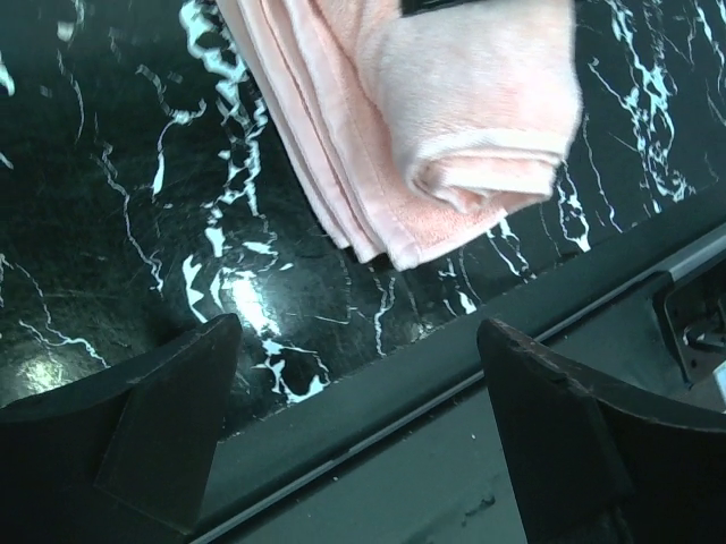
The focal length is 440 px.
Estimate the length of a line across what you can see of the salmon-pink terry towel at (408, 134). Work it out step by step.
Real size ≈ 13.5 cm
Opposite edges: (280, 134), (573, 134)
Size in pixels = 573 - 280 = 293 px
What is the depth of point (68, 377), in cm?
18.2
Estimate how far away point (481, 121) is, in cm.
17.0
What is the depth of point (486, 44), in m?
0.17
